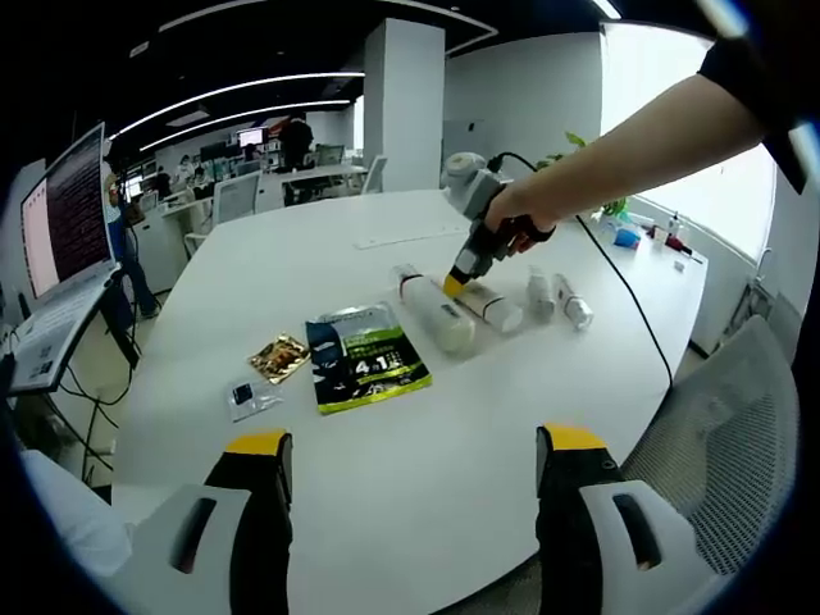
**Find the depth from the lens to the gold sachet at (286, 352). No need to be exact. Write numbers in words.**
twelve inches

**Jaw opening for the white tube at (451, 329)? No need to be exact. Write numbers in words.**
two inches

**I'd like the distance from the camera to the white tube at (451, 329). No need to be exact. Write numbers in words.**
eleven inches

